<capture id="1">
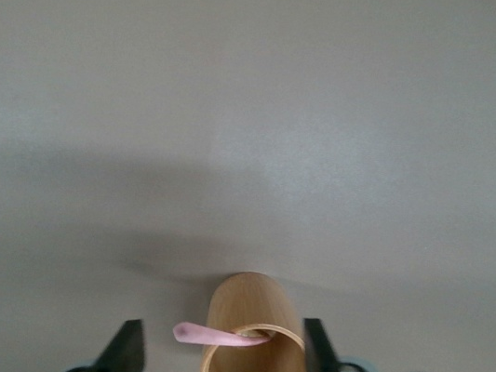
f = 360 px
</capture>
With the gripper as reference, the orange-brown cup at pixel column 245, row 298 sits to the right.
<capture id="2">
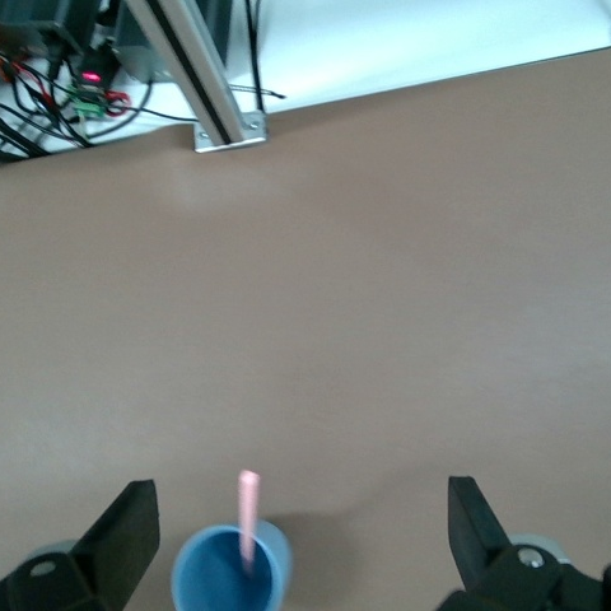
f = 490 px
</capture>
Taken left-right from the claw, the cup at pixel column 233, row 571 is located 7.1 centimeters to the left.
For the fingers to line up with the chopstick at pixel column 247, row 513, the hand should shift 5.0 centimeters to the left.
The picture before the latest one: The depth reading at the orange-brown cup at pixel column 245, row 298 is 29.3 centimeters.
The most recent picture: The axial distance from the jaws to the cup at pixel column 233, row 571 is 21.5 centimeters.
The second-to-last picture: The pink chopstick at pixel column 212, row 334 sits 6.1 centimeters from the gripper's fingertips.
